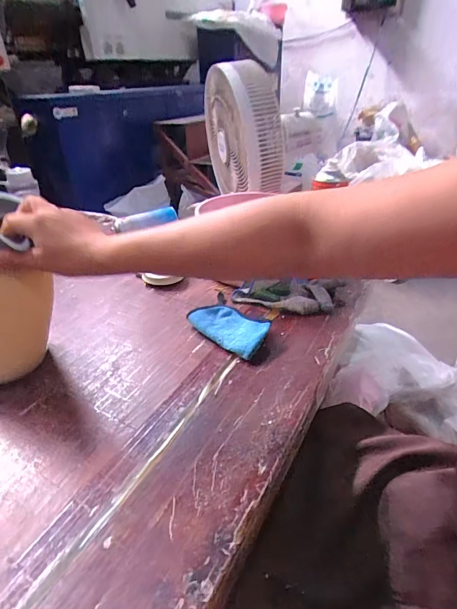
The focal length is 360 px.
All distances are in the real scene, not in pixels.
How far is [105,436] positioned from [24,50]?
2453 mm

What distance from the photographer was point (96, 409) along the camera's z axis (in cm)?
47.5

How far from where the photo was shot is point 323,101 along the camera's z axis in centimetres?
212.1

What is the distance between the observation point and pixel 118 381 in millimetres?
514

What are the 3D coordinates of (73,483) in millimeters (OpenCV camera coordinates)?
(-167, 193, 390)

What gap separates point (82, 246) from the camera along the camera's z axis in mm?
394

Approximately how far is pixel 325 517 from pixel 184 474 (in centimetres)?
19.4

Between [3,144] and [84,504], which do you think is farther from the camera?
[3,144]

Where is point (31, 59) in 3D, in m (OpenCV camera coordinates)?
(-1.196, -1.487, 2.185)

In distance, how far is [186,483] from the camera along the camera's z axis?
0.384 meters

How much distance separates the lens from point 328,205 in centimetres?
30.4

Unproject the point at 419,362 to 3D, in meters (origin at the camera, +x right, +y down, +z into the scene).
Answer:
(0.403, 0.123, 0.762)

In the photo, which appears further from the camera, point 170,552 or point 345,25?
point 345,25

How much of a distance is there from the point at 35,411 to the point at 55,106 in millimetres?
1648

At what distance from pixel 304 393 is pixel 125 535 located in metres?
0.265

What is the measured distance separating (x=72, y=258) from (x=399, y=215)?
1.060ft

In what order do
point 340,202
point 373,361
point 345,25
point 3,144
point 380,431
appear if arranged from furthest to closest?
point 345,25, point 3,144, point 373,361, point 380,431, point 340,202

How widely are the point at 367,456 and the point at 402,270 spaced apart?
0.298 meters

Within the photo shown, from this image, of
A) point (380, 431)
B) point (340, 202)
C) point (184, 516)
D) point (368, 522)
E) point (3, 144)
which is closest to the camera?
point (340, 202)

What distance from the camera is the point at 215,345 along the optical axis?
1.899ft

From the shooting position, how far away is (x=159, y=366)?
0.543 m

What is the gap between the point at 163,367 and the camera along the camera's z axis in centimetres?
54.0

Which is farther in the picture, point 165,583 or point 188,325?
point 188,325
